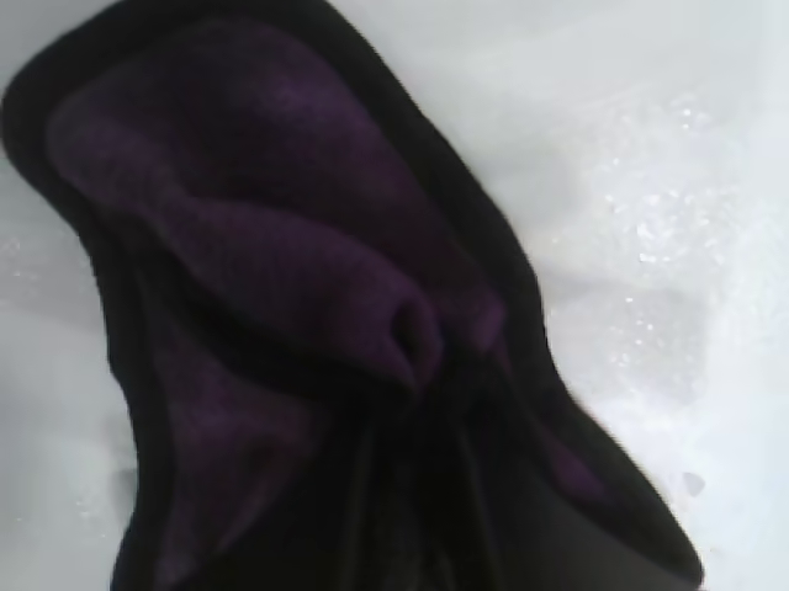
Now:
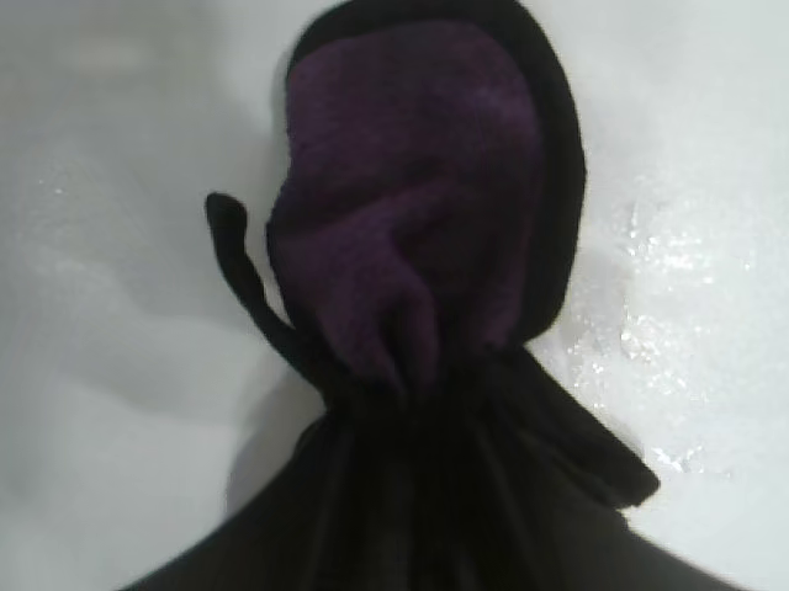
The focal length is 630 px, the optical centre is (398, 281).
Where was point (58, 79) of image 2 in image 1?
out of view
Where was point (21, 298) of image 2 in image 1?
out of view
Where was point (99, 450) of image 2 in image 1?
out of view
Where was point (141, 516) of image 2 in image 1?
out of view
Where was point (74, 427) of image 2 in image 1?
out of view
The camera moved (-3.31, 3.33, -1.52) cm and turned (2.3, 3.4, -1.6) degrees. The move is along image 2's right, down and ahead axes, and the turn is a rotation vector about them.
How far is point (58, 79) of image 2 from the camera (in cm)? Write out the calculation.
Match in image 1: out of view, so can't triangulate
Depth ≈ 17.6 cm
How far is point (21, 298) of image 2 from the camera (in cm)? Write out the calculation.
Match in image 1: out of view, so can't triangulate
Depth ≈ 19.3 cm
